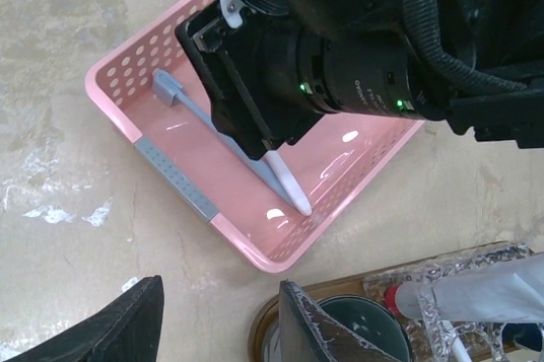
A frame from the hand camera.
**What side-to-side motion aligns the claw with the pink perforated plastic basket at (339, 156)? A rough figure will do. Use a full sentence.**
The off-center distance of the pink perforated plastic basket at (339, 156) from the gripper centerline is 104 millimeters to the right.

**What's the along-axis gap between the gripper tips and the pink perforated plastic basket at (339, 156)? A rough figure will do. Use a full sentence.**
The remaining forward travel before the fingers are even with the pink perforated plastic basket at (339, 156) is 255 millimeters.

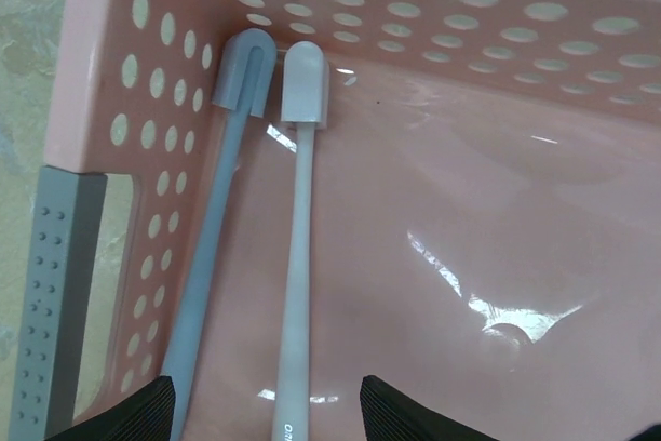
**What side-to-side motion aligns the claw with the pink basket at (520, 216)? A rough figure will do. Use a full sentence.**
The off-center distance of the pink basket at (520, 216) from the gripper centerline is 95 millimeters to the right.

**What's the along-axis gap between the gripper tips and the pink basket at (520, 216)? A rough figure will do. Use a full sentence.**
The remaining forward travel before the fingers are even with the pink basket at (520, 216) is 56 millimeters.

